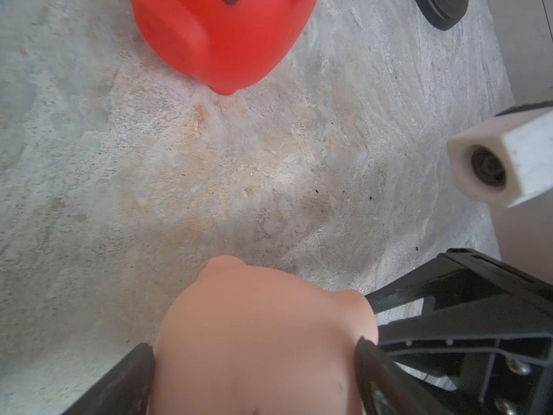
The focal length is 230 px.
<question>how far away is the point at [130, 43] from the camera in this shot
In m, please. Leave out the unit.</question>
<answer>0.141</answer>
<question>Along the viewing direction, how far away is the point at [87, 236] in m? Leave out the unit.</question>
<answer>0.121</answer>
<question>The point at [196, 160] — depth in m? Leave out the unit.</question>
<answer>0.155</answer>
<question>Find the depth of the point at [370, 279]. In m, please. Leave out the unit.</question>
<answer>0.230</answer>
